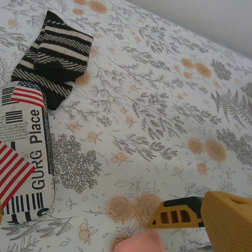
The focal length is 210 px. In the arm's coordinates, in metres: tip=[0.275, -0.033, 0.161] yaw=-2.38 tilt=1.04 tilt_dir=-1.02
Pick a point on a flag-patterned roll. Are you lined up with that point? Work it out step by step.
Flag-patterned roll: at (21, 152)
Where the gripper would land if lowered vertically: (53, 232)
Offset right in the image ~ -0.046 m
Offset up in the image ~ 0.070 m
Image right, in the arm's axes = (cos(yaw), sin(yaw)) = (cos(-2.38), sin(-2.38)) = (-0.724, -0.690)
Image up, in the arm's axes = (-sin(yaw), cos(yaw)) = (0.690, -0.724)
Move = offset right * image right + offset up * image up = -0.046 * (-0.724, -0.690) + 0.070 * (0.690, -0.724) = (0.082, -0.019) m
Goal = tip + move = (0.275, -0.033) + (0.082, -0.019) = (0.357, -0.052) m
Distance to move = sqrt(0.082**2 + (-0.019)**2) = 0.084 m
Lined up (within 0.02 m)? 0.084 >= 0.02, so no
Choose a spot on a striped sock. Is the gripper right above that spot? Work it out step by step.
Striped sock: at (54, 52)
Where the gripper would land if lowered vertically: (53, 232)
Offset right in the image ~ -0.028 m
Offset up in the image ~ 0.242 m
Image right, in the arm's axes = (cos(yaw), sin(yaw)) = (cos(-2.38), sin(-2.38)) = (-0.724, -0.690)
Image up, in the arm's axes = (-sin(yaw), cos(yaw)) = (0.690, -0.724)
Move = offset right * image right + offset up * image up = -0.028 * (-0.724, -0.690) + 0.242 * (0.690, -0.724) = (0.187, -0.156) m
Goal = tip + move = (0.275, -0.033) + (0.187, -0.156) = (0.462, -0.189) m
Distance to move = sqrt(0.187**2 + (-0.156)**2) = 0.244 m
Lined up (within 0.02 m)? 0.244 >= 0.02, so no
